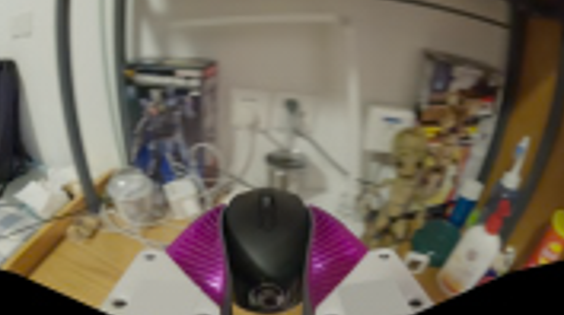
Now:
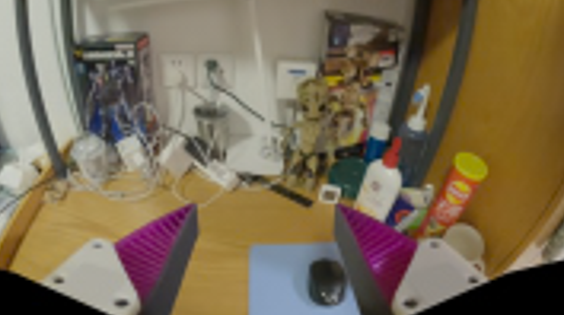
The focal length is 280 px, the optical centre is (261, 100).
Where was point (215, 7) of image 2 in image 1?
[299, 37]
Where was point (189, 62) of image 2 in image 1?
[265, 100]
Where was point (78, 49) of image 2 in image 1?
[129, 69]
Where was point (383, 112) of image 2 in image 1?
[474, 169]
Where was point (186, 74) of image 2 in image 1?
[259, 114]
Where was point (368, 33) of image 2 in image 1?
[470, 76]
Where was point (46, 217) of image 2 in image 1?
[66, 254]
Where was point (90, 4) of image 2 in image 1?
[149, 19]
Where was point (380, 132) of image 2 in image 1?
[471, 190]
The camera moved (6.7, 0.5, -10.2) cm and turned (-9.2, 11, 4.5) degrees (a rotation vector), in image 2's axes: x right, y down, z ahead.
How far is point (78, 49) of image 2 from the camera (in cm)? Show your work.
Same point in image 1: (129, 69)
Lens distortion: too large to triangulate
Depth: about 55.5 cm
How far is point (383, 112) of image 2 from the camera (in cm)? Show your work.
Same point in image 1: (474, 169)
Lens distortion: too large to triangulate
Depth: about 65.7 cm
